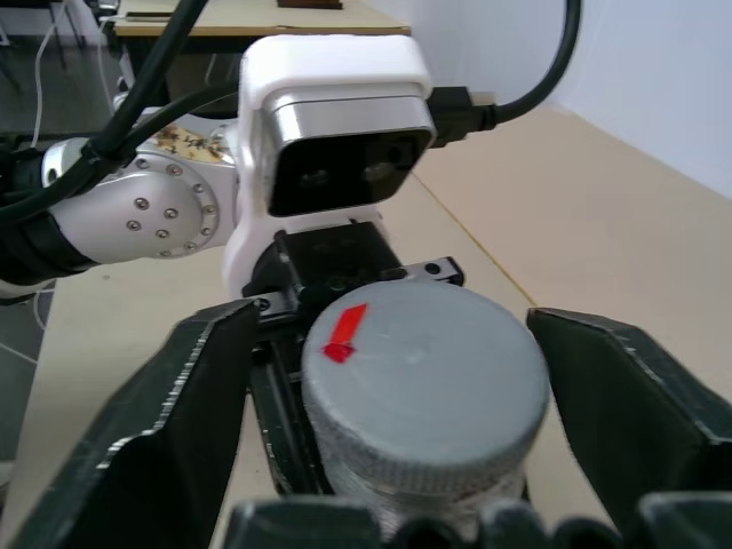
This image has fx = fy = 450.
(1) open gripper how much for the grey lid? No need to be exact. Don't use digits.
Solution: Five centimetres
(2) Compute the depth of the grey lid in camera coordinates. No need to be exact. Don't use digits.
Solution: Eight centimetres
